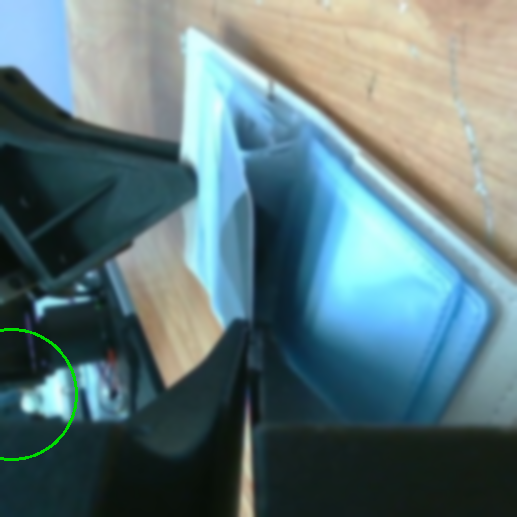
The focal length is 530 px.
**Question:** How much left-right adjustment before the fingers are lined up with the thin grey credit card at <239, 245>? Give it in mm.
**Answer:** Should be 4 millimetres to the left.

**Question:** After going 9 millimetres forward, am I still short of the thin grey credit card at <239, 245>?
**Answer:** yes

